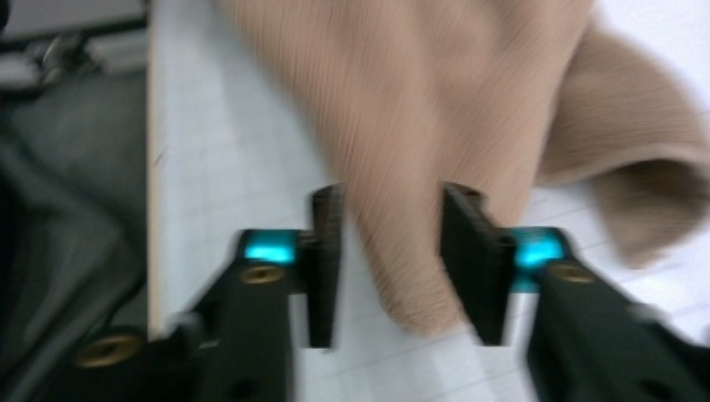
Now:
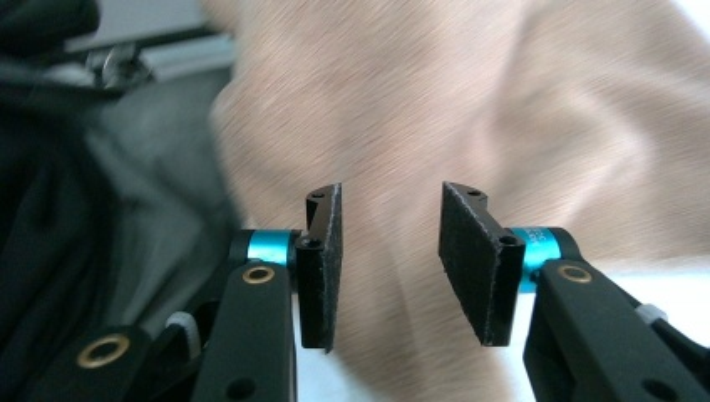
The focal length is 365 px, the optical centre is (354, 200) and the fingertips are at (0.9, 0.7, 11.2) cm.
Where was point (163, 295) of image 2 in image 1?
[74, 307]
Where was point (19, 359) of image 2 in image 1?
out of view
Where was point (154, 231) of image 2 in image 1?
[67, 241]
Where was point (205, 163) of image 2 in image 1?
[127, 167]
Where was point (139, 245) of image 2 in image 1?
[49, 255]
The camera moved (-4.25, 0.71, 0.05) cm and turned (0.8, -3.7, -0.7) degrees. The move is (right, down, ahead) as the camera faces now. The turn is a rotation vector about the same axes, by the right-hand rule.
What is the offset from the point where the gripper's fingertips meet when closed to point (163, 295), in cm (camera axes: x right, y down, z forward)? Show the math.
In image 1: (74, 307)
Lens distortion: small
Corrected for the turn = (74, 307) rotated by (-0.8, 3.7, 0.7) degrees = (107, 304)
Shift in x = 107 - 163 = -56 px
Pixels from centre = 107 - 354 = -247 px
Depth = (focal length * move right - pixels from centre * move ahead) / shift = (365 * (-4.25) - (-247) * 0.05) / (-56) = (-1551.25 - (-12.35)) / (-56) = -1538.9 / (-56) = 27.5 cm
Right of the camera = (x - centre x) * depth / focal length = (163 - 354) * 27.5 / 365 = -14.4 cm
Down from the camera = (y - centre y) * depth / focal length = (295 - 200) * 27.5 / 365 = 7.2 cm
Offset = (right, down, depth) - fingertips = (-14.4, 7.2, 27.5) - (0.9, 0.7, 11.2) = (-15.3, 6.5, 16.3) cm
Between the fingers? no
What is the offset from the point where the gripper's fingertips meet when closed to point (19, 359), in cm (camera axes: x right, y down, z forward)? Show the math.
In image 1: out of view, so can't triangulate
Estimated depth ~ 19.8 cm
Right of the camera = (x - centre x) * depth / focal length = (19 - 354) * 19.8 / 365 = -18.2 cm
Down from the camera = (y - centre y) * depth / focal length = (359 - 200) * 19.8 / 365 = 8.6 cm
Offset = (right, down, depth) - fingertips = (-18.2, 8.6, 19.8) - (0.9, 0.7, 11.2) = (-19.1, 7.9, 8.6) cm
Between the fingers? no
